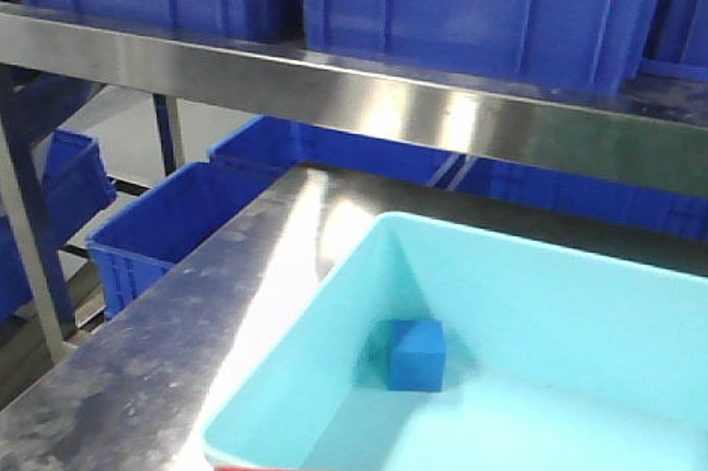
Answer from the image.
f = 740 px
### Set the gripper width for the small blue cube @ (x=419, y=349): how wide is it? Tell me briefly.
The width of the small blue cube @ (x=419, y=349) is 1.3 inches.

